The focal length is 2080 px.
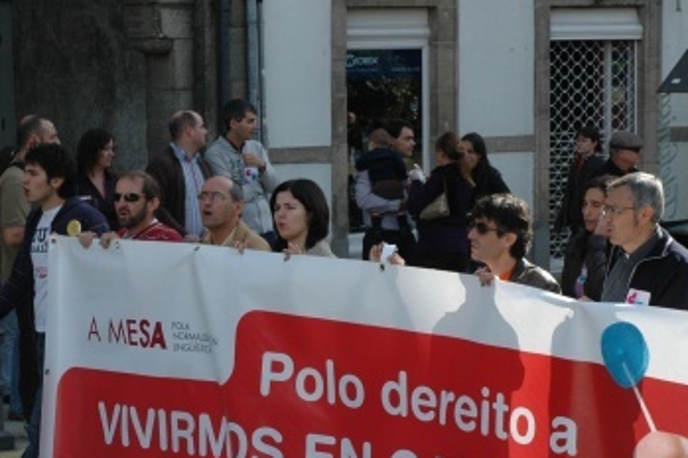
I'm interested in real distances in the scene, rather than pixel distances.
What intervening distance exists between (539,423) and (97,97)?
12.6m

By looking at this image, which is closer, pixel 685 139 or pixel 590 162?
pixel 590 162

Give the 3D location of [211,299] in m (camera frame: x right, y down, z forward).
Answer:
(-0.52, 0.27, 8.17)

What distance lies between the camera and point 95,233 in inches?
357

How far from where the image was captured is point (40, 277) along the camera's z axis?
9.69 meters

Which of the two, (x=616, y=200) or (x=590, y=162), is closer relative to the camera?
(x=616, y=200)

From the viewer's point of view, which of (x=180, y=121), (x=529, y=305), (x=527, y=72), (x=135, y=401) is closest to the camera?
(x=529, y=305)

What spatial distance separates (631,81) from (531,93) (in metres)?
1.38

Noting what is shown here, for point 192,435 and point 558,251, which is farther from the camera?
point 558,251

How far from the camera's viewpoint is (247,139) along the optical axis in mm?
14012

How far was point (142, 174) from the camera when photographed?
931cm

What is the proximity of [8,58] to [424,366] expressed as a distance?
44.2 ft

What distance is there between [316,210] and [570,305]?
197cm

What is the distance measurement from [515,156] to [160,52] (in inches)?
138

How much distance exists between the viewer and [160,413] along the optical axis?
27.6ft

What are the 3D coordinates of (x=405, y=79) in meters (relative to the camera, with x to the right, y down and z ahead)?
(0.55, -1.33, 18.60)

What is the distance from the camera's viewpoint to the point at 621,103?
20015 mm

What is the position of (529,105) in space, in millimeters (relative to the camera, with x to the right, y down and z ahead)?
(1700, -1130, 19074)

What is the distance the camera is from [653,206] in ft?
25.2

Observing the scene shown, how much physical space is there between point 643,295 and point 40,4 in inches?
512

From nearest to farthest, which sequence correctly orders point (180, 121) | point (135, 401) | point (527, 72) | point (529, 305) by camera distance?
point (529, 305) < point (135, 401) < point (180, 121) < point (527, 72)

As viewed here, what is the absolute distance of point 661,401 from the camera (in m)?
6.55

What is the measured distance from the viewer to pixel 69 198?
982 centimetres
